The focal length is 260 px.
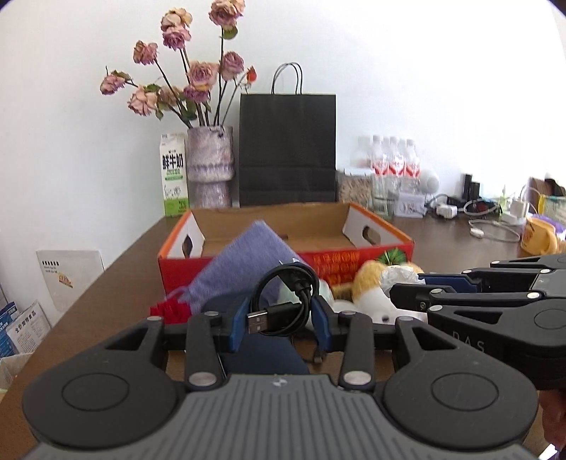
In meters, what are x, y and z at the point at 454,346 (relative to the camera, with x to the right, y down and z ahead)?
(0.057, 0.036, 0.068)

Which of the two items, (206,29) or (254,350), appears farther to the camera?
(206,29)

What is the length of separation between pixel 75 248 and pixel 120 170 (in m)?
0.408

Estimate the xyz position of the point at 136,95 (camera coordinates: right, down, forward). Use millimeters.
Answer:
(-331, -324, 477)

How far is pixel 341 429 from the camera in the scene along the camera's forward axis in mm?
42

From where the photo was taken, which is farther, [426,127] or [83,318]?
[426,127]

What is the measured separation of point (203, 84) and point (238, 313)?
569mm

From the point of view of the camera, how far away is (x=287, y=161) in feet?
2.211

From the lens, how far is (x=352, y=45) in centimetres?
65.3

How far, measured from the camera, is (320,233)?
54.8 centimetres

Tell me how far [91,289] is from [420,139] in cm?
97.8

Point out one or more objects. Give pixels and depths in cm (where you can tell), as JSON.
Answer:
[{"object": "dark navy fabric case", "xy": [261, 350], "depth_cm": 21.2}, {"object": "coiled black USB cable", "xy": [283, 301]}, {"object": "purple woven cloth pouch", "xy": [244, 268], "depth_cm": 28.5}, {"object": "brown wooden table", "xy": [117, 283], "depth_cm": 36.0}, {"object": "red fabric rose", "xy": [169, 310], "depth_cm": 25.1}]

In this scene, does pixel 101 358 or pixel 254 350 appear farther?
pixel 254 350

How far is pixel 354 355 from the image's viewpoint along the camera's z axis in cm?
7.1

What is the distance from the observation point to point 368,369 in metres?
0.063

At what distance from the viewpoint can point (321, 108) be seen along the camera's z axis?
62.4 centimetres

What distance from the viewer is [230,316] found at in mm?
108

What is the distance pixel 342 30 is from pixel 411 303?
0.848 meters
